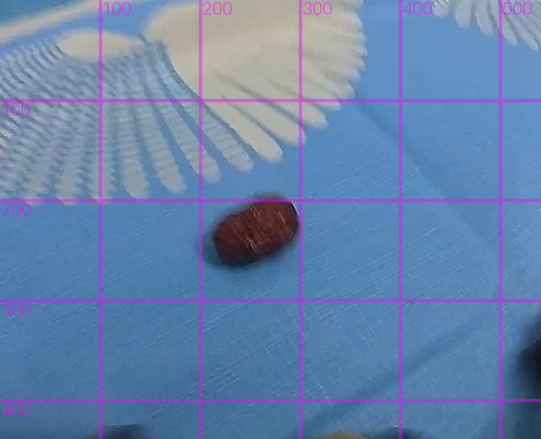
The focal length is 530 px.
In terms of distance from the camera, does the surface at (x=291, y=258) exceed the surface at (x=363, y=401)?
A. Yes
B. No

A

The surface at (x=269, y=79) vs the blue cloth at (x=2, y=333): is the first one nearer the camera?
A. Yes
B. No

B

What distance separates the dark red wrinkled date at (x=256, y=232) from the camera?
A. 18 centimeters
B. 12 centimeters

A

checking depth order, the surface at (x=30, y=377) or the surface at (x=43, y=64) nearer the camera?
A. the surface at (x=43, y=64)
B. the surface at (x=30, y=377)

B

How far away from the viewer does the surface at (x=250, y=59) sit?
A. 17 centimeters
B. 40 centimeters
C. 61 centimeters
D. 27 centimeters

D

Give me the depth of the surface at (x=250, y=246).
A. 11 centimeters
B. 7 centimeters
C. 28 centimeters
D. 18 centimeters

D

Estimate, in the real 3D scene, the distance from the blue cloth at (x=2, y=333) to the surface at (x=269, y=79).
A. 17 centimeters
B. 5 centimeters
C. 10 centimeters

A

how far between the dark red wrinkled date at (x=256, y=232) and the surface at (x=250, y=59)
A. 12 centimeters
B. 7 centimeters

A

